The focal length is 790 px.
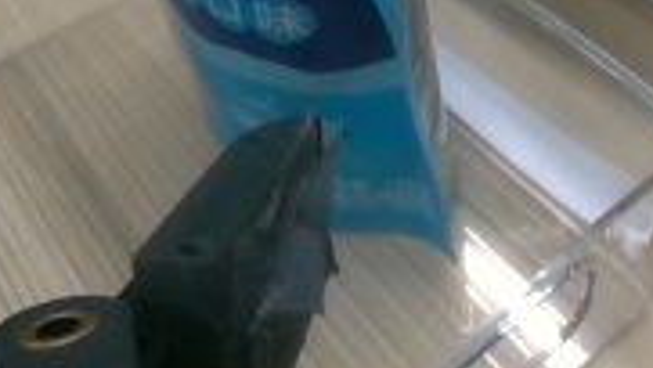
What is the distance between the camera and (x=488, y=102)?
0.921 feet

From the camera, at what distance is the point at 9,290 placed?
28.2 cm

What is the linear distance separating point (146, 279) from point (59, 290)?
0.216 metres

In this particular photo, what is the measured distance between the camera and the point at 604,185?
0.250 m

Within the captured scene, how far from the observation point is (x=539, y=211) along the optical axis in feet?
0.821

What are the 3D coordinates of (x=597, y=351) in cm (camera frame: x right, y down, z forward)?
(7.8, 4.9, 22.0)

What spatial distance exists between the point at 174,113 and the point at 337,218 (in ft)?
0.314

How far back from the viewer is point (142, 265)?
74 mm

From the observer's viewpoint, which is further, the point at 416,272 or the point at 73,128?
the point at 73,128

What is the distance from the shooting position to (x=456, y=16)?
0.312m

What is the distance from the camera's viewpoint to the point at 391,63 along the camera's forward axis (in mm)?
179

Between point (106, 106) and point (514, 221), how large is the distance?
0.545 feet

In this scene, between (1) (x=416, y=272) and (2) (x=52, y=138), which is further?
(2) (x=52, y=138)

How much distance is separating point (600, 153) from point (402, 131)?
9.3 cm

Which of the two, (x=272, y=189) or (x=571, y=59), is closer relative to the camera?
(x=272, y=189)

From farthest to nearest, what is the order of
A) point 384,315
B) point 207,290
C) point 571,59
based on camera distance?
point 571,59 → point 384,315 → point 207,290

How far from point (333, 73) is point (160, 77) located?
157mm

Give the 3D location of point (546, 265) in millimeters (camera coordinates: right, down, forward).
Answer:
(69, 26, 240)

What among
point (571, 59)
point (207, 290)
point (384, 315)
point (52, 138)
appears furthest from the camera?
point (52, 138)

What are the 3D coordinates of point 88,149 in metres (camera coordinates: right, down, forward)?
(-0.085, -0.014, 0.311)

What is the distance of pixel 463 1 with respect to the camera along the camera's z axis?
0.315 m

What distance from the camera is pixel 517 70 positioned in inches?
11.32

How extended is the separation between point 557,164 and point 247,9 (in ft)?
0.435
